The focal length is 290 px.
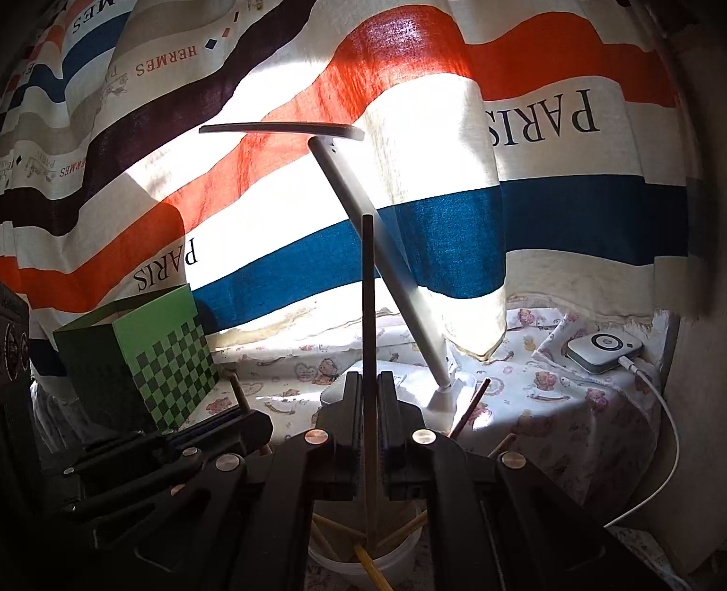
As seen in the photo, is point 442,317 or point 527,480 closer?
point 527,480

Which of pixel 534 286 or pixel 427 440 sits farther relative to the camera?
pixel 534 286

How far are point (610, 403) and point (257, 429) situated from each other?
29.2 centimetres

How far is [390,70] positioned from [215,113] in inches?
10.13

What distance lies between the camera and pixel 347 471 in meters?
0.067

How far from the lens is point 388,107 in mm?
161

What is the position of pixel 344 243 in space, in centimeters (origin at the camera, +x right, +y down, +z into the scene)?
(-1.9, -5.2, 28.8)

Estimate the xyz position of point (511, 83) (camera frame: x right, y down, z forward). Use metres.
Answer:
(0.127, -0.188, 0.179)

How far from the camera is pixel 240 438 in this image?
11.3 centimetres

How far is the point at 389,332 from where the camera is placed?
321 millimetres

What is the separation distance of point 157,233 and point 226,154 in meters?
0.141

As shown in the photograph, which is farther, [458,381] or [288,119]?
[288,119]

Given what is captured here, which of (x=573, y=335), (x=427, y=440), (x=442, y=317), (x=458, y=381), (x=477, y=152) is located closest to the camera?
(x=427, y=440)

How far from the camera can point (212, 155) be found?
295 mm

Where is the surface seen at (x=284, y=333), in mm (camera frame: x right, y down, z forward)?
(-93, 44, 328)

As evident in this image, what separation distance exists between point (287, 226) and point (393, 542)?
29.8 cm

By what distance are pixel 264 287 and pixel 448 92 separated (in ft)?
0.873

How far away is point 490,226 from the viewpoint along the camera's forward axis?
0.533ft

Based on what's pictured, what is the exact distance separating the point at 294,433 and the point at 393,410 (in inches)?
7.00

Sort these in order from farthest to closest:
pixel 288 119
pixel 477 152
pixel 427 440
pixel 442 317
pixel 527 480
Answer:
pixel 288 119 > pixel 442 317 > pixel 477 152 > pixel 427 440 > pixel 527 480

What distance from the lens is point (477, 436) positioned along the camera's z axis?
0.205 m

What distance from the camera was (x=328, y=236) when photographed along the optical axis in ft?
0.954

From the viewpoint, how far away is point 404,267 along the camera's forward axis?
210 mm
